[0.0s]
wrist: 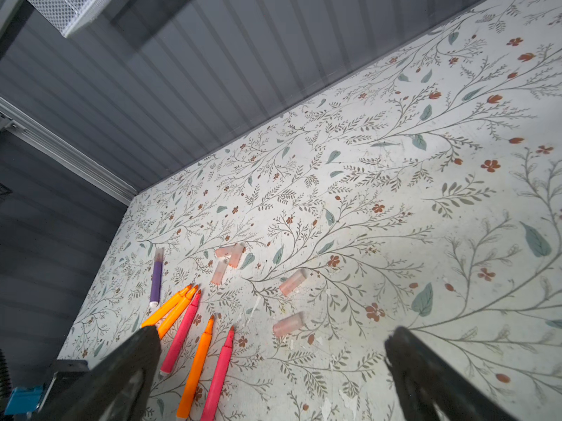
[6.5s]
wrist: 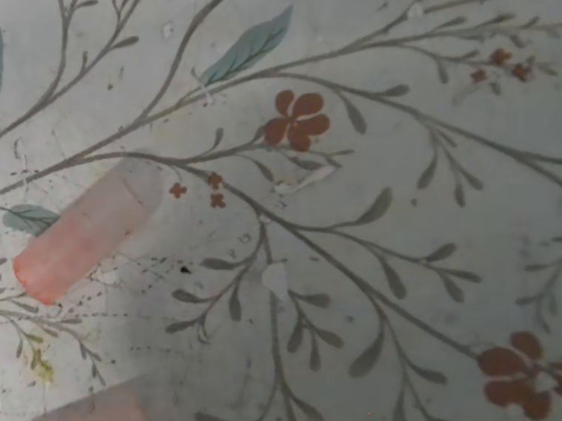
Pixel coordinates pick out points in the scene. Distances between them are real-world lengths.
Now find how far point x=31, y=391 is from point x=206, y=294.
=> 2.1 inches
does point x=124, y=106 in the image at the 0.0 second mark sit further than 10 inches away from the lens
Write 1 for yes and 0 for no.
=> 1
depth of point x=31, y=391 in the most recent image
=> 4.8 inches
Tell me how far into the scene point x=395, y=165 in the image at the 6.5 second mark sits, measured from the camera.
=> 5.5 inches
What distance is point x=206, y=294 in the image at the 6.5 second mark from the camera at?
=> 5.1 inches
